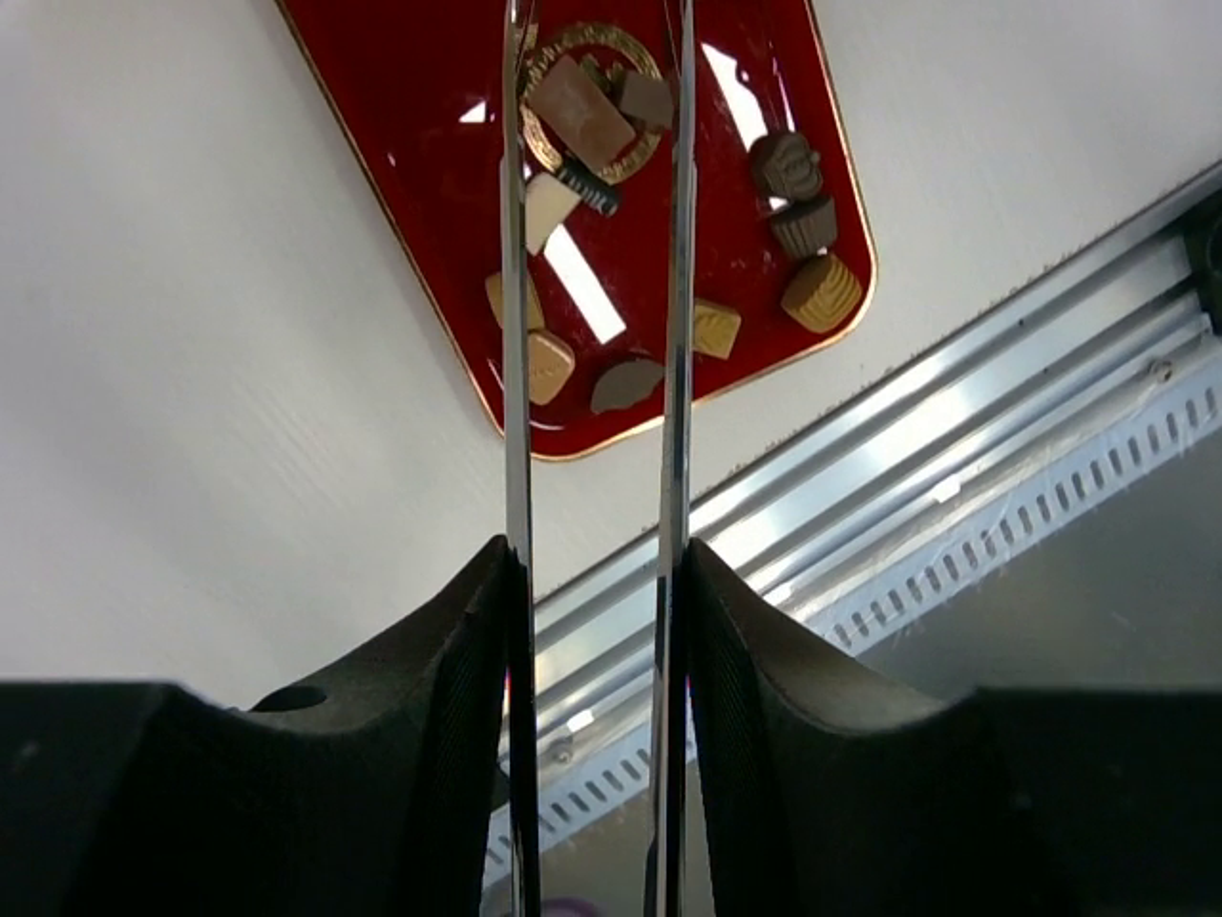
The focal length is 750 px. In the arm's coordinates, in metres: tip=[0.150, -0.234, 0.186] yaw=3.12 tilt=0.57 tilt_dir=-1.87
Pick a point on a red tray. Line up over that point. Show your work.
Red tray: at (409, 71)
Spot straight below the gripper: (529, 378)
Gap right in the image ≈ -0.039 m
Gap up in the image ≈ 0.110 m
Image right, in the arm's axes = (cos(yaw), sin(yaw)) = (cos(3.12), sin(3.12)) = (-1.000, 0.022)
Image up, in the arm's axes = (-sin(yaw), cos(yaw)) = (-0.022, -1.000)
Move = gap right × image right + gap up × image up = -0.039 × (-1.000, 0.022) + 0.110 × (-0.022, -1.000) = (0.037, -0.111) m
Target = tip + move = (0.150, -0.234) + (0.037, -0.111) = (0.187, -0.345) m
Length of the move = √(0.037² + (-0.111)²) = 0.117 m
Lined up already (within 0.02 m)? 0.117 ≥ 0.02, so no
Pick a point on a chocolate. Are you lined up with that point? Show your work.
Chocolate: at (804, 228)
Spot straight below the gripper: (529, 378)
Gap right in the image ≈ 0.106 m
Gap up in the image ≈ 0.058 m
Image right, in the arm's axes = (cos(yaw), sin(yaw)) = (cos(3.12), sin(3.12)) = (-1.000, 0.022)
Image up, in the arm's axes = (-sin(yaw), cos(yaw)) = (-0.022, -1.000)
Move = gap right × image right + gap up × image up = 0.106 × (-1.000, 0.022) + 0.058 × (-0.022, -1.000) = (-0.107, -0.056) m
Target = tip + move = (0.150, -0.234) + (-0.107, -0.056) = (0.043, -0.290) m
Length of the move = √((-0.107)² + (-0.056)²) = 0.121 m
Lined up (within 0.02 m)? 0.121 ≥ 0.02, so no
